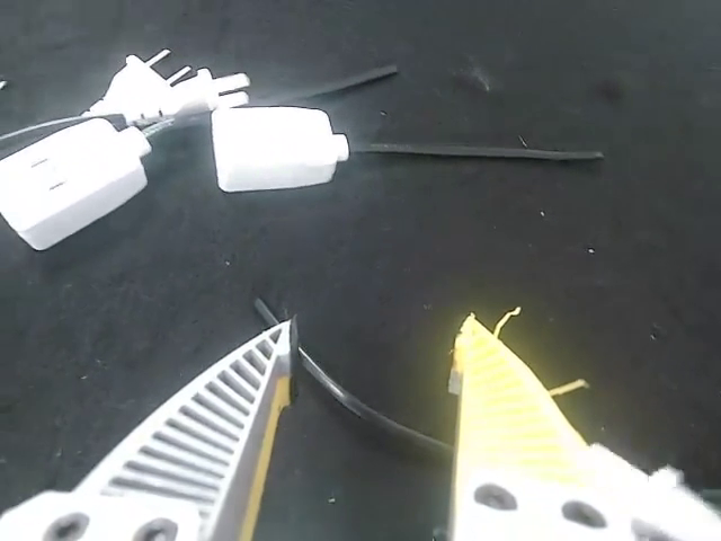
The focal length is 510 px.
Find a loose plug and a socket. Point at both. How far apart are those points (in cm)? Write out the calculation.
Loose plug: pixel (166, 87), depth ≈ 22.7 cm
Socket: pixel (276, 147), depth ≈ 21.8 cm
Offset across the image ≈ 5.7 cm
Depth offset = 22.7 - 21.8 = 0.9 cm
Distance = √(offset across the image² + depth offset²) = √(5.7² + 0.9²) = 5.8 cm
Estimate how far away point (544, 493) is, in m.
0.070
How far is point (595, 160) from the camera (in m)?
0.271
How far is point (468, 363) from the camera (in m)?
0.104
